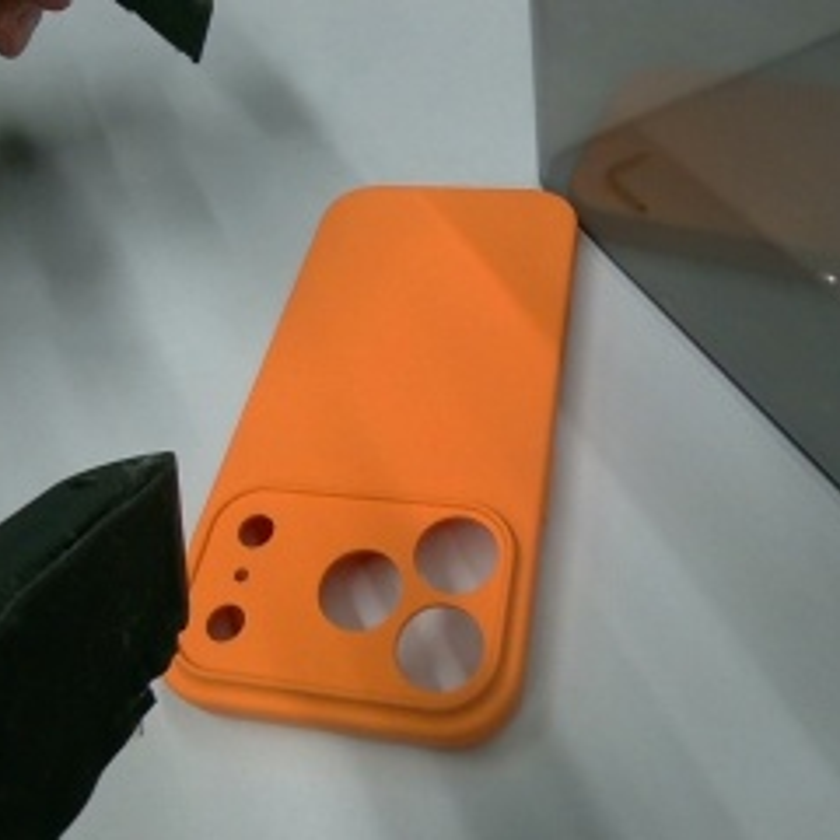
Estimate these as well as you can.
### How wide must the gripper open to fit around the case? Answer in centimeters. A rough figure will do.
Close to 7 centimetres.

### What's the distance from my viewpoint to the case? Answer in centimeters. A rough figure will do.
Approximately 17 centimetres.

